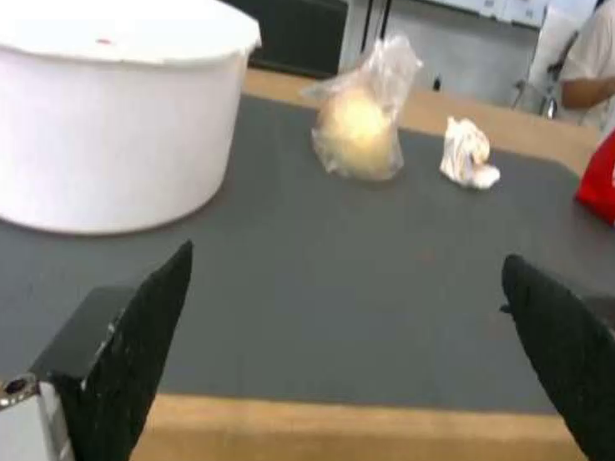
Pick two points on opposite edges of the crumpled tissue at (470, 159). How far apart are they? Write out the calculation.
True size: about 6.3 cm
Edge pixels: (467, 186), (476, 126)
Size in the image = sqrt((476 - 467)^2 + (186 - 126)^2) = 61 px
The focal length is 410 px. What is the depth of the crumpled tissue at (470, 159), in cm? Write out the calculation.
Distance from the camera = focal length * true size / size in the image = 410 * 6.3 / 61 = 42.3 cm
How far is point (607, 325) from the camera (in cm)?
8.4
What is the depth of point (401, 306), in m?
0.267
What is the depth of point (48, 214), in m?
0.228
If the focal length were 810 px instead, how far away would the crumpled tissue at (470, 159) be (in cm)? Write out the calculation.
Distance from the camera = focal length * true size / size in the image = 810 * 6.3 / 61 = 83.7 cm
